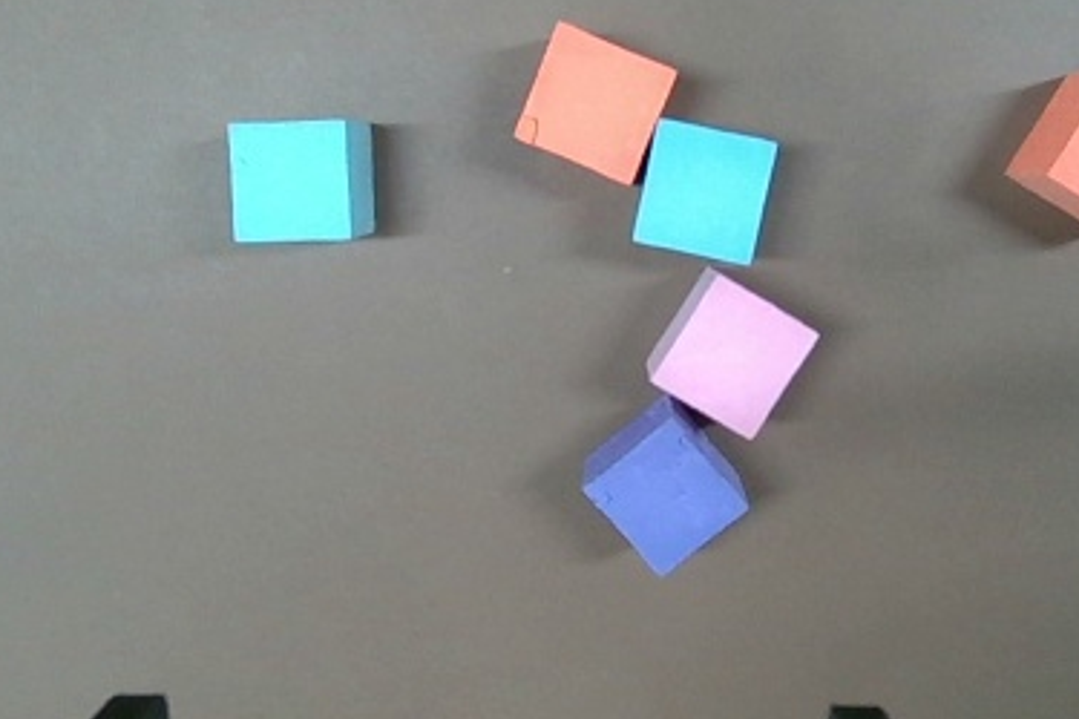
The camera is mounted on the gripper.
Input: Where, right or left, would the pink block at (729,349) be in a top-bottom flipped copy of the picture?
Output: Right
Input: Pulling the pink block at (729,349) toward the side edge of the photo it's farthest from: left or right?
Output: Left
